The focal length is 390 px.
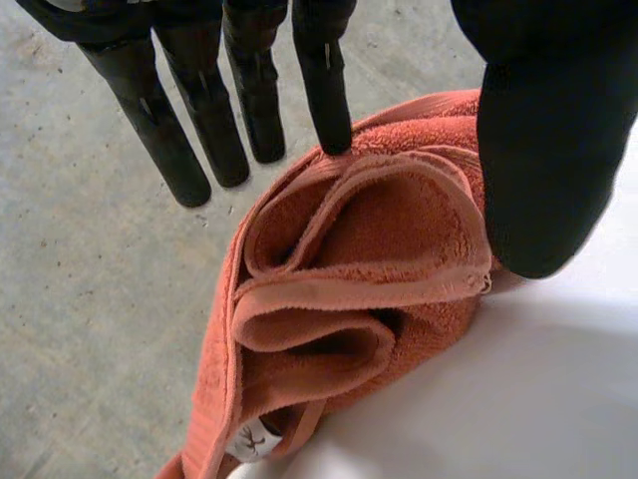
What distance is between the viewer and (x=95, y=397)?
36.8 centimetres

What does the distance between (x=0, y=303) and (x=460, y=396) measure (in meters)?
0.41

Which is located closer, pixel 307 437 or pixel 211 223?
pixel 307 437

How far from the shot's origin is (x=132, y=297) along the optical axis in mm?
388

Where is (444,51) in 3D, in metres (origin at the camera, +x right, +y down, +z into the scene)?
(0.170, -0.262, 0.532)

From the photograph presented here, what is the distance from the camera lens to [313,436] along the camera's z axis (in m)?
0.22

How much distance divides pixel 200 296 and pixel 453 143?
30.6 centimetres

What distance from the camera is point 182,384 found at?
0.39 metres

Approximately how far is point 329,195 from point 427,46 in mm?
454

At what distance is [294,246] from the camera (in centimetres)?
17.6

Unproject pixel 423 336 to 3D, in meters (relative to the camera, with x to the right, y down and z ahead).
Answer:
(0.048, 0.043, 0.181)

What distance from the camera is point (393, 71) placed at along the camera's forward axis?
0.51 meters

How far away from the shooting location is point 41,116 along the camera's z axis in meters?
0.39

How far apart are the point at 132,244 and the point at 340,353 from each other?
0.29m

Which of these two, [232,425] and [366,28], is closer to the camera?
[232,425]

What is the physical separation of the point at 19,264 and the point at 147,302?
0.12m

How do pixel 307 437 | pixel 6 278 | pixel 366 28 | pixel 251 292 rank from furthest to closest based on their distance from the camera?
pixel 366 28 > pixel 6 278 > pixel 307 437 > pixel 251 292

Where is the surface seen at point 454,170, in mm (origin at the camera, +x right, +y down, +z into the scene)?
(61, -33, 177)

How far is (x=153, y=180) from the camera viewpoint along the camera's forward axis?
0.41m

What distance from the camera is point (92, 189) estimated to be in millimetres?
391

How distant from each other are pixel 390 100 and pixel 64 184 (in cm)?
38.3

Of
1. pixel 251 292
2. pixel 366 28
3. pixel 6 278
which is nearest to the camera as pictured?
pixel 251 292

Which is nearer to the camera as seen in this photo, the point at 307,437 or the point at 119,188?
the point at 307,437
